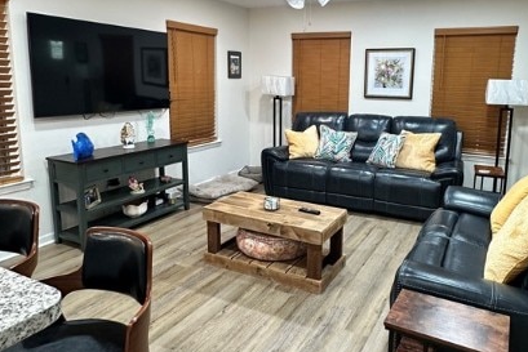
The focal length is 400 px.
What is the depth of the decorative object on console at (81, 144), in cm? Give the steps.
Opposite edges: (82, 132), (82, 160)
True size ~ 25.3 cm
Size in pixels = 160 - 132 = 28 px
Depth = focal length * true size / size in pixels = 400 * 25.3 / 28 = 361.4 cm
